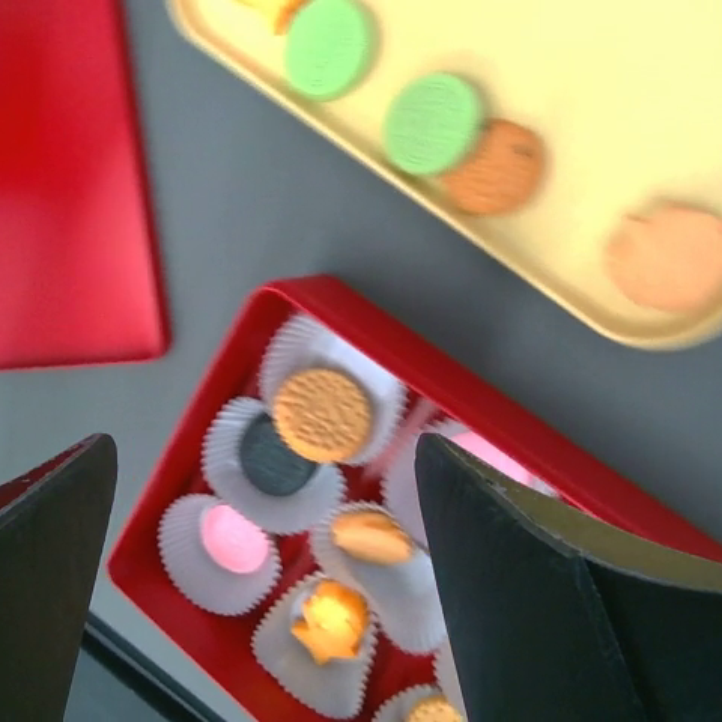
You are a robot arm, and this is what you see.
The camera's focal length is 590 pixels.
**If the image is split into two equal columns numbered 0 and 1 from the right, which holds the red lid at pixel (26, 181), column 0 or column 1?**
column 1

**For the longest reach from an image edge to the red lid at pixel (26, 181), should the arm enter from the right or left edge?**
right

